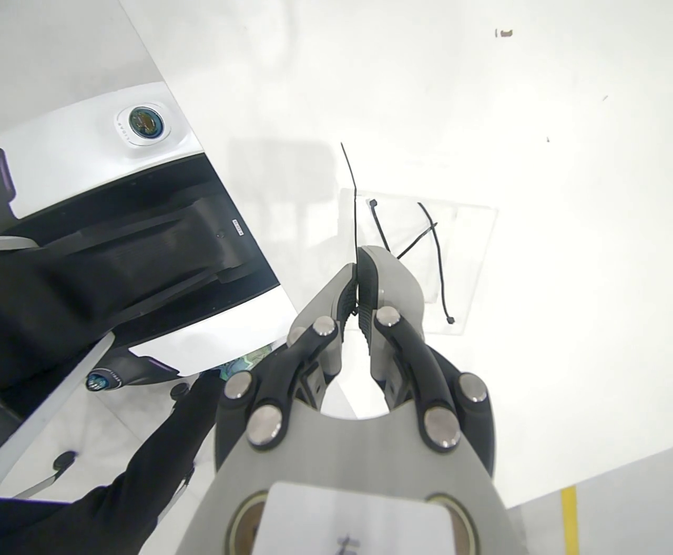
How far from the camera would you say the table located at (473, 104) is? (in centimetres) Depth: 16.3cm.
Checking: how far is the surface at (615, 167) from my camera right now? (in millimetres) It's about 186mm away.
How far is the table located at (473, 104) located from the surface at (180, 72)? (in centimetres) Straight line: 18.9cm.
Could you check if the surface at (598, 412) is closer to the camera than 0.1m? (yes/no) no
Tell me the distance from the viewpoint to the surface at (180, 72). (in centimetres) Estimated at 14.1cm.
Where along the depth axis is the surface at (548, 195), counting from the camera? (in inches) Approximately 7.4in.
